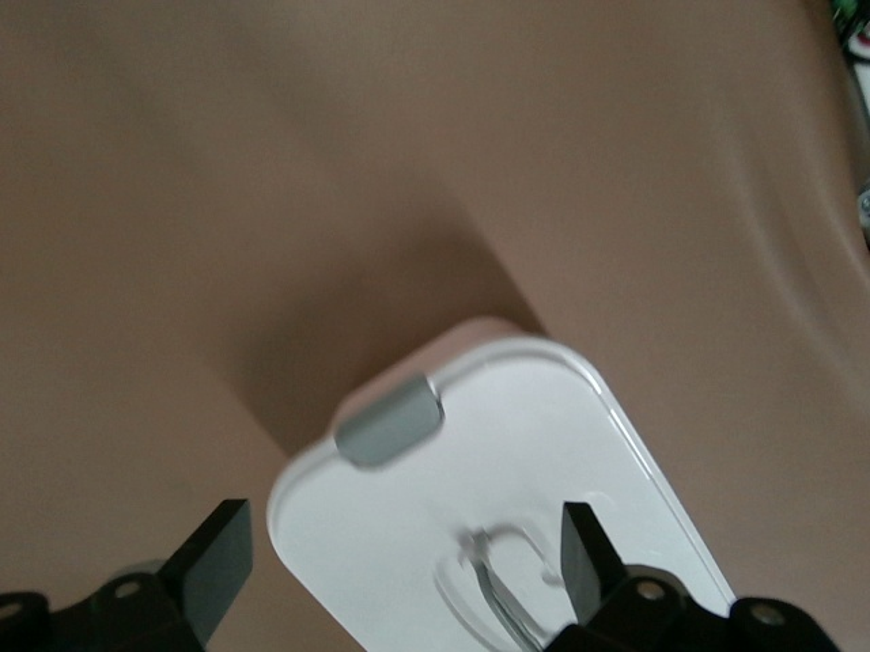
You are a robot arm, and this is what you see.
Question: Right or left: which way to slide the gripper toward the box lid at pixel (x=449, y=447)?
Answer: For the box lid at pixel (x=449, y=447), it's right.

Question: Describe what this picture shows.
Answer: A robot gripper's black fingers are held over a white-lidded container with rounded corners, which rests on a smooth brown surface and casts a shadow.

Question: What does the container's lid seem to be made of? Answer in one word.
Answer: Plastic

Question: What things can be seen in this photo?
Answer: A container with a white lid and a grey clip, a brown surface, two black gripper fingers, and some partly visible items at the right edge.

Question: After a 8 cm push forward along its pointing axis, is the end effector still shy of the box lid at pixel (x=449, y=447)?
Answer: Yes

